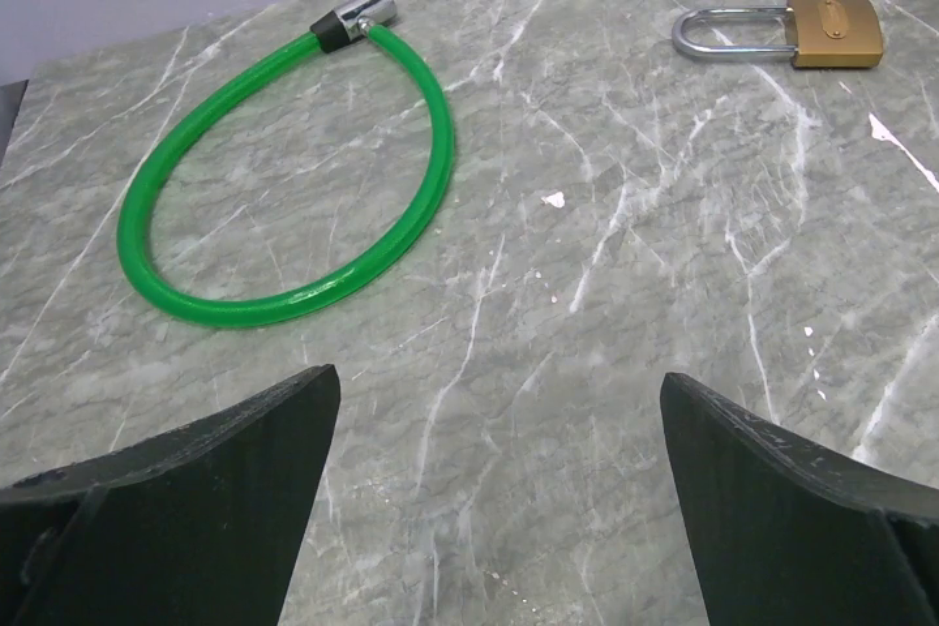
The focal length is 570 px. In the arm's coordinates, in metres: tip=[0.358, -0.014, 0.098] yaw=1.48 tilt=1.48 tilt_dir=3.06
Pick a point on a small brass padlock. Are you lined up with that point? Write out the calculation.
Small brass padlock: at (831, 33)
Going straight down, the gripper lands at: (531, 483)
Gap right in the image: about 0.175 m
Gap up in the image: about 0.246 m
Image right, in the arm's axes = (cos(yaw), sin(yaw)) = (cos(1.48), sin(1.48)) = (0.091, 0.996)
Image up, in the arm's axes = (-sin(yaw), cos(yaw)) = (-0.996, 0.091)
Move = gap right * image right + gap up * image up = 0.175 * (0.091, 0.996) + 0.246 * (-0.996, 0.091) = (-0.229, 0.197) m
New position = tip + move = (0.358, -0.014) + (-0.229, 0.197) = (0.129, 0.183) m
Length of the move = sqrt((-0.229)^2 + 0.197^2) = 0.302 m
Lined up (within 0.02 m)? 0.302 >= 0.02, so no
